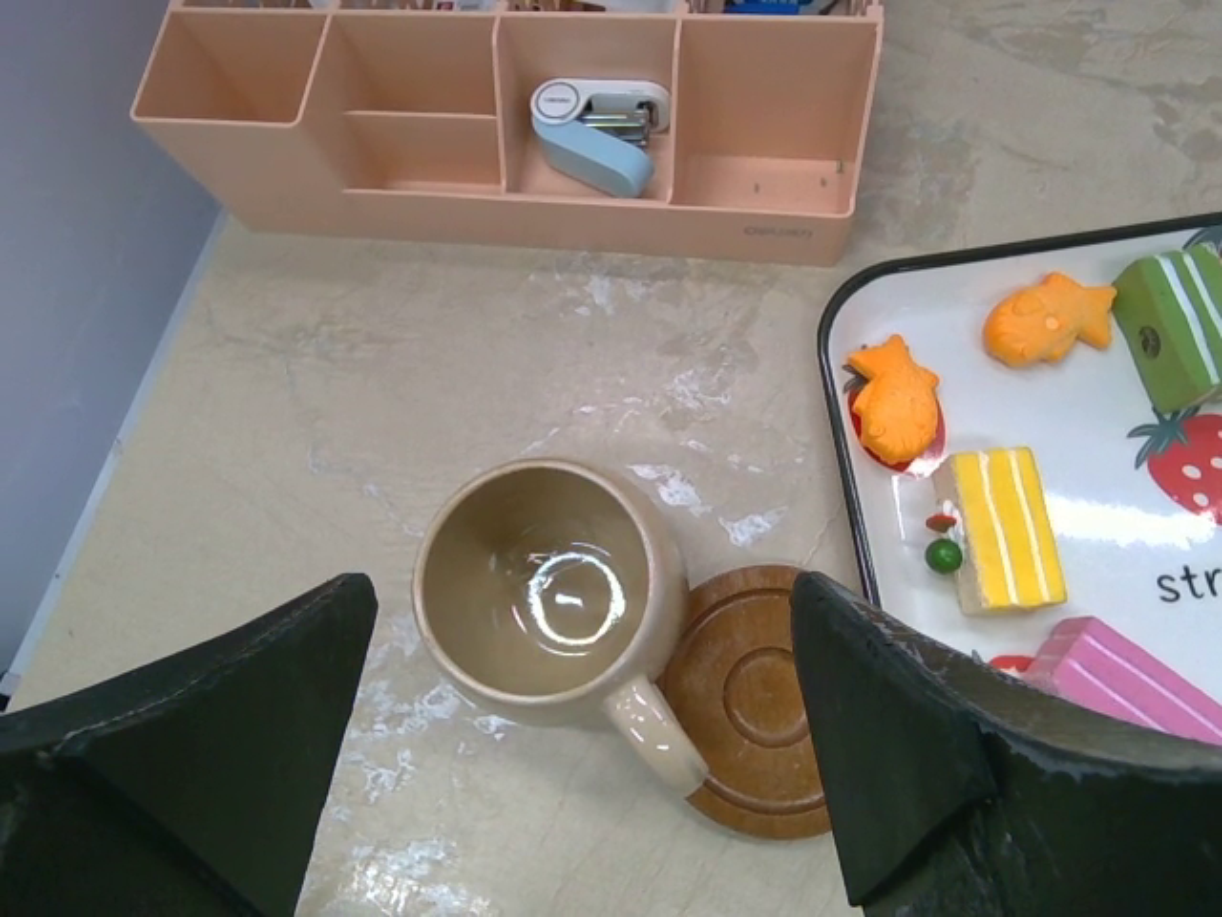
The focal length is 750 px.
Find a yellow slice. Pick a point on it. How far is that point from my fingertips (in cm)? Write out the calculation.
Where the fingertips would meet: pixel (579, 590), depth ≈ 14.8 cm
Yellow slice: pixel (1001, 526), depth ≈ 29.6 cm
Ahead = object depth - fingertip depth = 29.6 - 14.8 = 14.8 cm
Right of the fingertips ≈ 16.1 cm
Down from the fingertips ≈ 0.0 cm
Total distance = √(ahead² + right² + down²) = √(14.8² + 16.1² + 0.0²) = 21.9 cm
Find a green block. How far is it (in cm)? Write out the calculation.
Pixel: (1169, 325)
Edges: (1167, 251), (1167, 419)
Size in the image = 419 - 251 = 168 px
Actual size ≈ 7.3 cm
Distance = focal length × actual size / size in the image = 750 × 7.3 / 168 = 32.6 cm
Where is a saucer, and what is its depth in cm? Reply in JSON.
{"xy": [762, 696], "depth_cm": 31.2}
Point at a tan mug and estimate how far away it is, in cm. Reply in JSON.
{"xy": [543, 583], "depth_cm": 33.0}
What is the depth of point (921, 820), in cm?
8.6
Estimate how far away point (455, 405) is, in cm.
37.0
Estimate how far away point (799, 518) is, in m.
0.336
